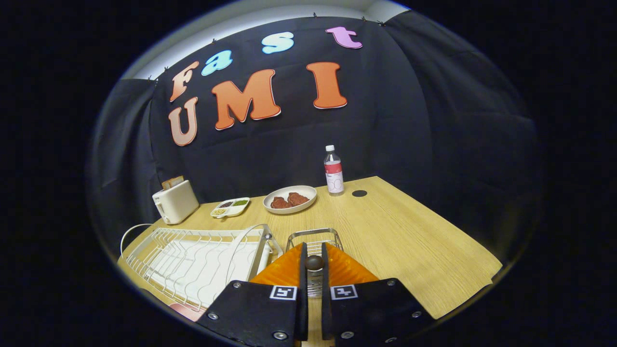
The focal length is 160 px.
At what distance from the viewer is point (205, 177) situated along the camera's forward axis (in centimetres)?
70.3

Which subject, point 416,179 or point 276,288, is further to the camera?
point 416,179

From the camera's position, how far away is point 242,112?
2.010 ft

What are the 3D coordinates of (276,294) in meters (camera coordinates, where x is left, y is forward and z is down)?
(0.019, 0.059, 0.068)

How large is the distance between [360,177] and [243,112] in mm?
658

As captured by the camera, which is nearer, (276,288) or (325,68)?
(276,288)

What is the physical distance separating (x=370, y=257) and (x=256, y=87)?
2.695 ft

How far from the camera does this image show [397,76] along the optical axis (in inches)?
21.76

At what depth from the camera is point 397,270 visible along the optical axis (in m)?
0.195

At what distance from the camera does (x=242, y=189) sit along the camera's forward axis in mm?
728

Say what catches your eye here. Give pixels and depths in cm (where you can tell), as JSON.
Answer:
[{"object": "white toaster", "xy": [175, 201]}, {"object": "small divided dish", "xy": [230, 207], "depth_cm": 54.1}, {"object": "white wire dish rack", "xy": [193, 260]}, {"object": "water bottle", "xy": [333, 171]}, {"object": "small wire basket", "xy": [332, 234]}, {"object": "spoon handle", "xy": [314, 262], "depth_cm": 10.0}]

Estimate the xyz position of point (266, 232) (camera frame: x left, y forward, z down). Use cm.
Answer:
(8.4, 26.1, 10.8)

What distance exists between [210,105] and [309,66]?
529 mm

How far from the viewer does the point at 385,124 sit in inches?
25.43

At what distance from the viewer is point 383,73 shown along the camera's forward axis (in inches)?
21.86

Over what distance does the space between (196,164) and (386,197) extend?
35.57 inches

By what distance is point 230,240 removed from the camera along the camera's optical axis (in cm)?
32.8

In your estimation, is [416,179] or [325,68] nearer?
[325,68]
